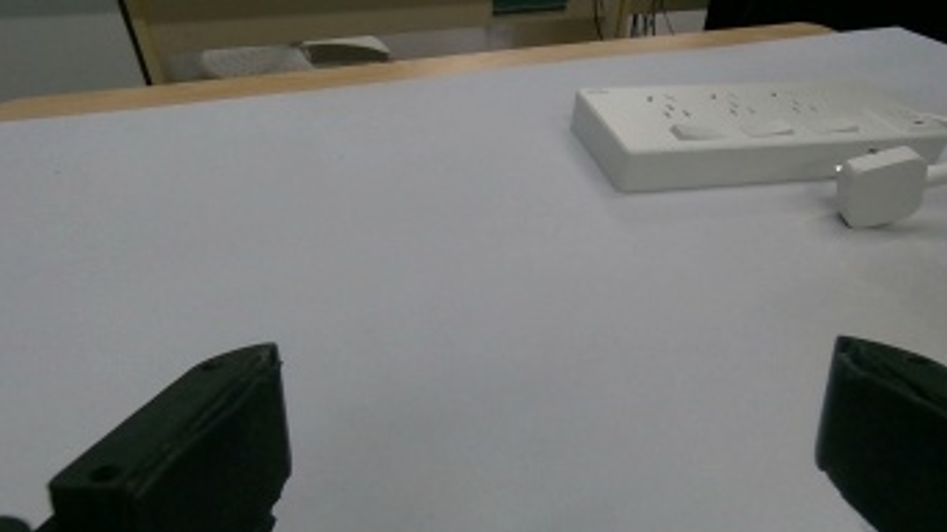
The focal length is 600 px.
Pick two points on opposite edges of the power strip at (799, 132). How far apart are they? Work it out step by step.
True size ≈ 22.2 cm
Edge pixels: (582, 141), (945, 127)
Size in pixels = √((945 - 582)² + (141 - 127)²) = 363 px
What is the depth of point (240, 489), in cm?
7.7
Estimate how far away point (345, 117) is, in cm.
38.7
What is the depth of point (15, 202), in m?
0.296
